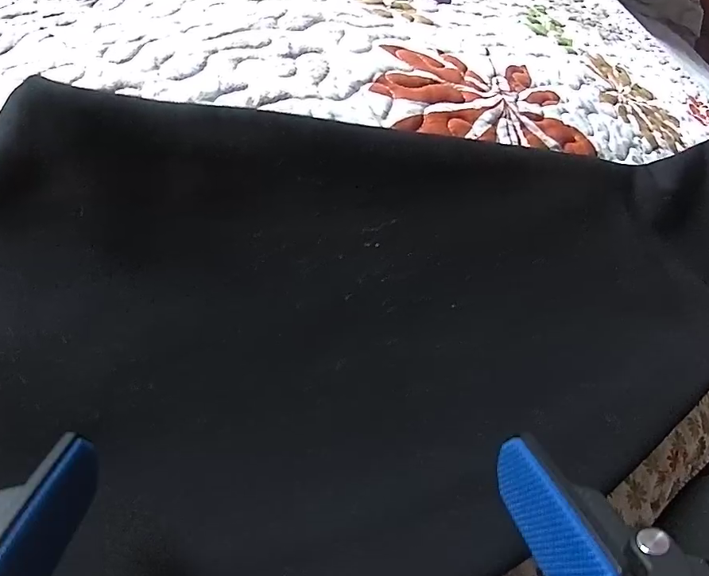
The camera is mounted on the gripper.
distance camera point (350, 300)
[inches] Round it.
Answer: Approximately 7 inches
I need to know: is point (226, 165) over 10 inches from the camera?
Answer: No
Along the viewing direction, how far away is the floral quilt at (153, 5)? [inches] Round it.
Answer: Approximately 10 inches
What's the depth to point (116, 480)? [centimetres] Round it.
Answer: Approximately 12 centimetres
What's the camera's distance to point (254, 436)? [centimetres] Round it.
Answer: Approximately 14 centimetres
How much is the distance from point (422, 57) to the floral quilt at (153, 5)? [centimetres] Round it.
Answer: Approximately 17 centimetres
